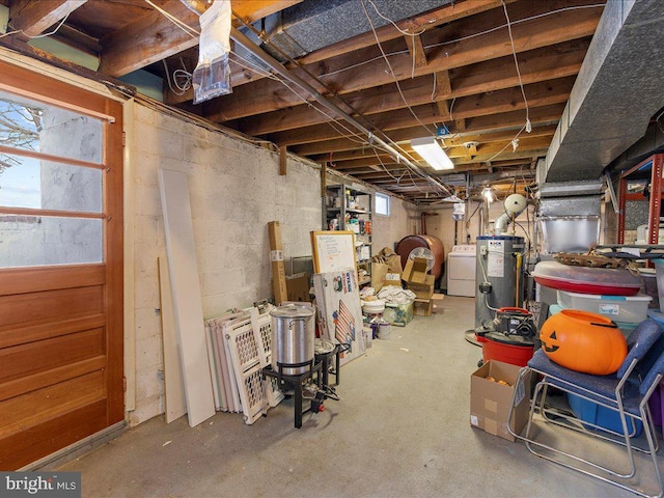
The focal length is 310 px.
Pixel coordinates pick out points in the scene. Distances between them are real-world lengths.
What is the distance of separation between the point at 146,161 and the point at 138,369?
1441mm

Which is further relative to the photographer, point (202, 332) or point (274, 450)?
point (202, 332)

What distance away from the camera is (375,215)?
6.17 m

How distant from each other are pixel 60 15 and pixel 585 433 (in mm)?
3784

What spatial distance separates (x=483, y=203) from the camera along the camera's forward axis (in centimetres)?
726

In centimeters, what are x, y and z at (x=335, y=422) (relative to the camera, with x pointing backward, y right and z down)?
(-219, 3, 123)

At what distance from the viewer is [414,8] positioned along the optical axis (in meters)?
1.32

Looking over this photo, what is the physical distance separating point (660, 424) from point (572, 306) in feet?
2.89

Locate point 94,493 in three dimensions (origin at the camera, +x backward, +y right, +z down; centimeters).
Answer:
(-157, -120, 124)

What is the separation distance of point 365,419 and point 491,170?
4.33m

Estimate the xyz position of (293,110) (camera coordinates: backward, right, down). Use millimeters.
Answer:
(-2842, -357, -1271)

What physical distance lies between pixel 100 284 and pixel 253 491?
150 cm

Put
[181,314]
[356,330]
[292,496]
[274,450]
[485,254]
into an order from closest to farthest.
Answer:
[292,496] < [274,450] < [181,314] < [356,330] < [485,254]

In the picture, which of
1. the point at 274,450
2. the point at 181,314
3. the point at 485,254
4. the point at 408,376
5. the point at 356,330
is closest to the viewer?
the point at 274,450

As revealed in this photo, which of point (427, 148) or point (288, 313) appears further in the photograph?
point (427, 148)

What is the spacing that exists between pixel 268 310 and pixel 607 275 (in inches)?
102

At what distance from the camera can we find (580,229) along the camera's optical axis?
11.8 feet

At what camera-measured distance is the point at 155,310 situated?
2199mm

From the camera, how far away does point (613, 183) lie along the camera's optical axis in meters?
3.48

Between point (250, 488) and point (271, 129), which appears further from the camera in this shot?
point (271, 129)

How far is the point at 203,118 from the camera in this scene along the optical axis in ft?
8.46

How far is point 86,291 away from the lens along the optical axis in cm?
188

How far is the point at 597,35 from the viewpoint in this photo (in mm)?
1381
